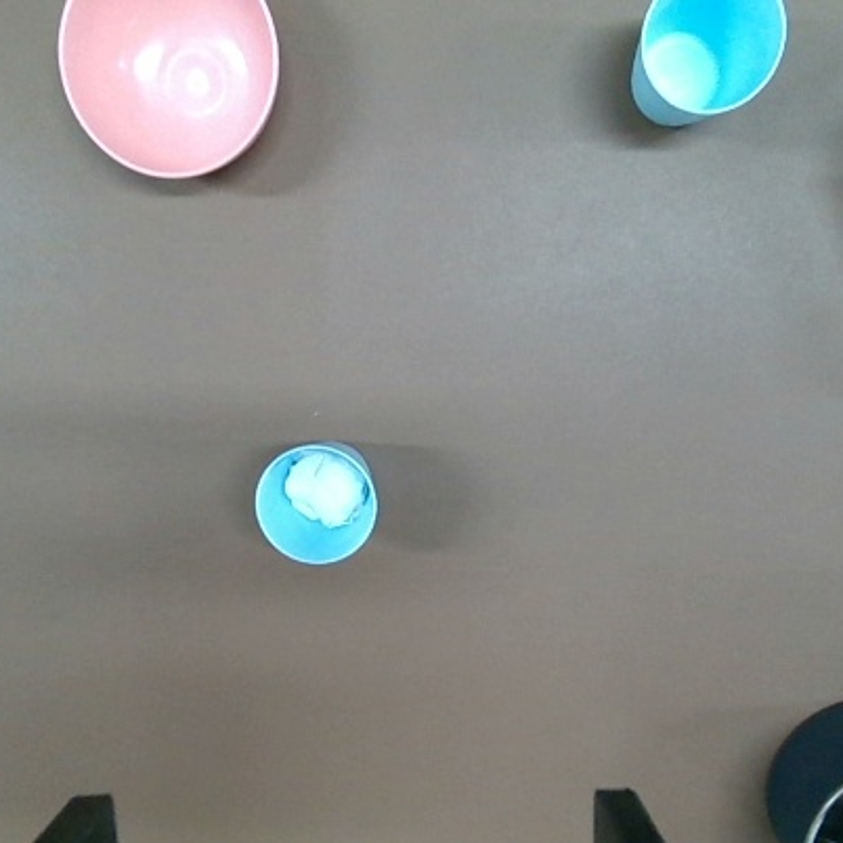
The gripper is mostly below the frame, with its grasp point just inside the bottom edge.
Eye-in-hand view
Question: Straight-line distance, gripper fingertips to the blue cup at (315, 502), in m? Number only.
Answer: 0.419

